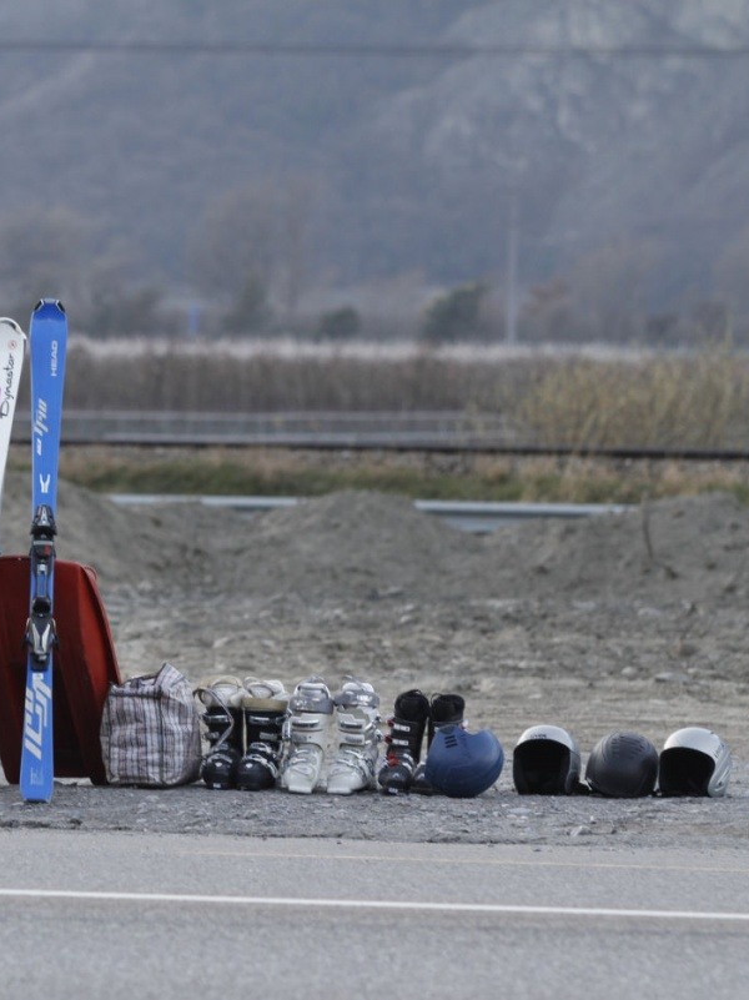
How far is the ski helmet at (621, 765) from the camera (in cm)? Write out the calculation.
Edge pixels: (586, 765), (658, 765)
Real size ≈ 30.4 cm
Apparent size = 658 - 586 = 72 px
Focal length ≈ 4050 px
Distance = focal length × real size / apparent size = 4050 × 30.4 / 72 = 1710.0 cm
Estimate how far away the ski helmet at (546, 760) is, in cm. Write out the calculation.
Edge pixels: (546, 724), (546, 795)
Real size ≈ 30.6 cm
Apparent size = 795 - 724 = 71 px
Distance = focal length × real size / apparent size = 4050 × 30.6 / 71 = 1745.5 cm
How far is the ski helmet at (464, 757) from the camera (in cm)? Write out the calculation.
Edge pixels: (425, 761), (504, 761)
Real size ≈ 32.8 cm
Apparent size = 504 - 425 = 79 px
Distance = focal length × real size / apparent size = 4050 × 32.8 / 79 = 1681.5 cm
